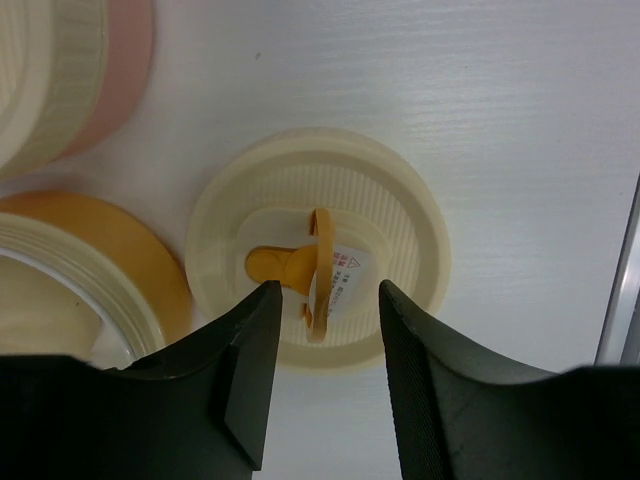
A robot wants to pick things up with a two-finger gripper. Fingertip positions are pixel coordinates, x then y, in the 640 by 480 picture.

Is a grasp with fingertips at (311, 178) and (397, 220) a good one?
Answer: No

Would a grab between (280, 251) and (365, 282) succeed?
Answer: Yes

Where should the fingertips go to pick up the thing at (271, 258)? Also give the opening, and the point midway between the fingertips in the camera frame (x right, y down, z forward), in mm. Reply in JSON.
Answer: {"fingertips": [[278, 238], [359, 304]], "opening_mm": 47, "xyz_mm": [-2, 14, 166]}

